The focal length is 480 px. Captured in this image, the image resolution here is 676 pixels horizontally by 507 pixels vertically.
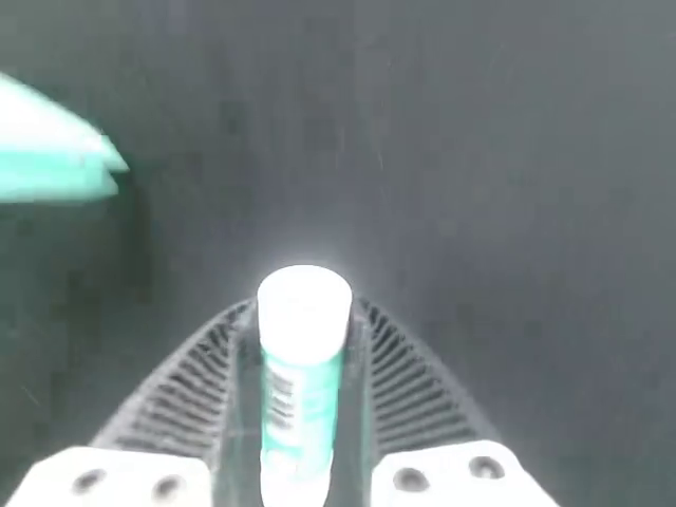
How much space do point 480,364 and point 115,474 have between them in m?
0.224

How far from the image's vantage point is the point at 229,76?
0.263 metres

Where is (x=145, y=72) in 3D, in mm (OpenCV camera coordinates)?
(-99, -93, 257)

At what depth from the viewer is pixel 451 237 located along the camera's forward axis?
26.9cm

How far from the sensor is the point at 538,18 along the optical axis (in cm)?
28.1

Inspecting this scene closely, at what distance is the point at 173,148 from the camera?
9.99 inches

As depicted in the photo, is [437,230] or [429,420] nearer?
[429,420]

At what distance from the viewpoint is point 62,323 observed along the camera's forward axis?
0.236 metres

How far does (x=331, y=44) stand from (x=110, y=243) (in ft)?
0.530

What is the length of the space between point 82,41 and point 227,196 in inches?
4.39

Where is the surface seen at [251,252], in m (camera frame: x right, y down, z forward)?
(-0.042, 0.004, 0.252)

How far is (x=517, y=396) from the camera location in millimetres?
264

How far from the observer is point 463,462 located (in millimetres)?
77

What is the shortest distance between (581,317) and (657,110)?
126 mm

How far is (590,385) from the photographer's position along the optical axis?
0.268 m

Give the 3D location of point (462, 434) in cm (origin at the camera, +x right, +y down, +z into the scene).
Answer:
(2.3, 3.3, 8.5)

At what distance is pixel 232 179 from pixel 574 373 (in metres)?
0.216

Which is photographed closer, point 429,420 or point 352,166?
point 429,420

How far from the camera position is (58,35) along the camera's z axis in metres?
0.252

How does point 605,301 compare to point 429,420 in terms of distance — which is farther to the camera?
point 605,301

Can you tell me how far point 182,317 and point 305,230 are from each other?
77 mm
